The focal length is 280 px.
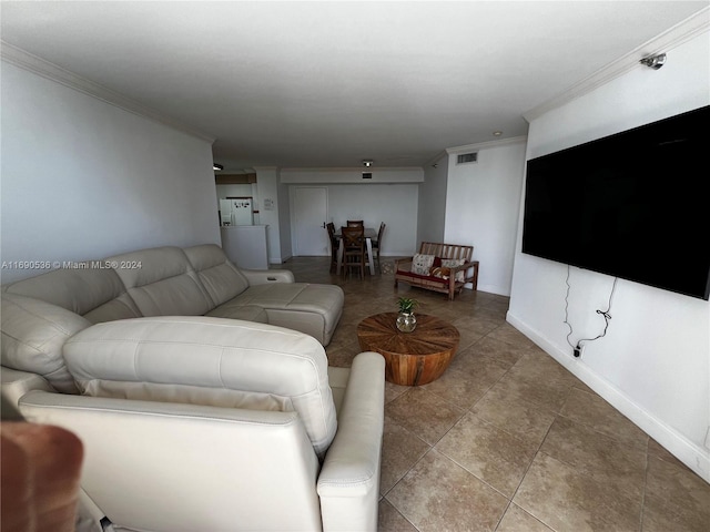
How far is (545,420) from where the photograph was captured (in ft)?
5.50

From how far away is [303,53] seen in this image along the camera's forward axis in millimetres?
1646

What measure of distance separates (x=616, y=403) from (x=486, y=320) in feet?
4.67

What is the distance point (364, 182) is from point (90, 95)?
199 inches

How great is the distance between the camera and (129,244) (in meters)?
2.43

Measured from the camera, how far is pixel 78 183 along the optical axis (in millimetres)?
1987

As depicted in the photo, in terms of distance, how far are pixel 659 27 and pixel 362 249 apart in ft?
13.5

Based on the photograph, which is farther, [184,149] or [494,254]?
[494,254]

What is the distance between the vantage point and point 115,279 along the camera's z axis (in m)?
1.86

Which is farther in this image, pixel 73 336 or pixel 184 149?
pixel 184 149

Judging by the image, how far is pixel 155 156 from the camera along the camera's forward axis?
8.87ft

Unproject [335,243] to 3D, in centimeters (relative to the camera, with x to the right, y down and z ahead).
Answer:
(-40, -47, 571)

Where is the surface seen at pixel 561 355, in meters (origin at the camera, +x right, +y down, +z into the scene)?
(1.70, 0.73, 2.28)

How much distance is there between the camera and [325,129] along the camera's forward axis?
3.22m

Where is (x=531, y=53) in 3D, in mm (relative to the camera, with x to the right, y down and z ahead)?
(1056, -1268, 1654)

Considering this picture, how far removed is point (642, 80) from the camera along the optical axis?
1.64 meters

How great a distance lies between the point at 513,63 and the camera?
1765mm

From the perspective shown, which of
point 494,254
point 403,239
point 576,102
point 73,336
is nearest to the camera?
point 73,336

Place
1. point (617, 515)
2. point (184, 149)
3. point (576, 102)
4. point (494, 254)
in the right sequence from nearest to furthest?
point (617, 515) → point (576, 102) → point (184, 149) → point (494, 254)

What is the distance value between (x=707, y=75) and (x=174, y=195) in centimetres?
399

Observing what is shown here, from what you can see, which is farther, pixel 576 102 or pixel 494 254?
pixel 494 254

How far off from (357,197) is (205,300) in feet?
18.2

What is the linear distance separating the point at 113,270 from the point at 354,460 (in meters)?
2.05
